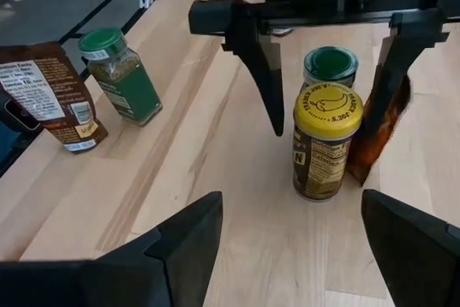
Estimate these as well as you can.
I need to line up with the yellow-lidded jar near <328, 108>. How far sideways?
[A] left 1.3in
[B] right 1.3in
B
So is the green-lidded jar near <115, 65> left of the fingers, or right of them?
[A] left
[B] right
A
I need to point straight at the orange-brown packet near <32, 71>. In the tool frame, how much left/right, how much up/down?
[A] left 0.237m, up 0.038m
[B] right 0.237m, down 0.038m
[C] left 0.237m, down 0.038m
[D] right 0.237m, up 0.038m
A
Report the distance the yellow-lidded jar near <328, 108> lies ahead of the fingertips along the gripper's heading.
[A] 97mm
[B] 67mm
A
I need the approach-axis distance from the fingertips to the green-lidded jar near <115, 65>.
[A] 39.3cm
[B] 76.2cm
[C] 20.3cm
C
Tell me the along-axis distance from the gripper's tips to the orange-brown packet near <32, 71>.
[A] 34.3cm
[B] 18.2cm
B
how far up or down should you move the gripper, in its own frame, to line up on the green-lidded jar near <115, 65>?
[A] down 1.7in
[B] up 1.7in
B
